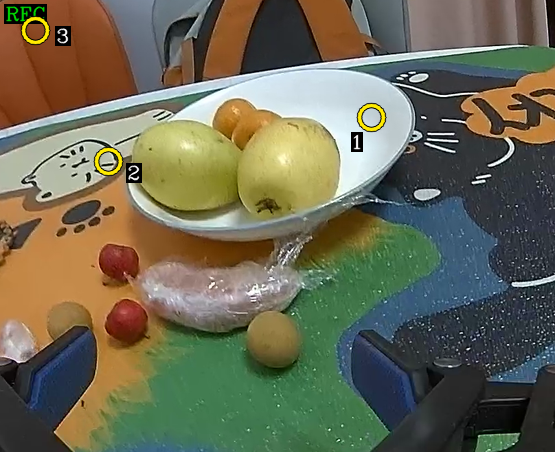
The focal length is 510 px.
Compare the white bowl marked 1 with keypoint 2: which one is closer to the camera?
the white bowl marked 1
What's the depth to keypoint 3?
roughly 1062 millimetres
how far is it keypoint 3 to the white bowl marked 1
roughly 1018 millimetres
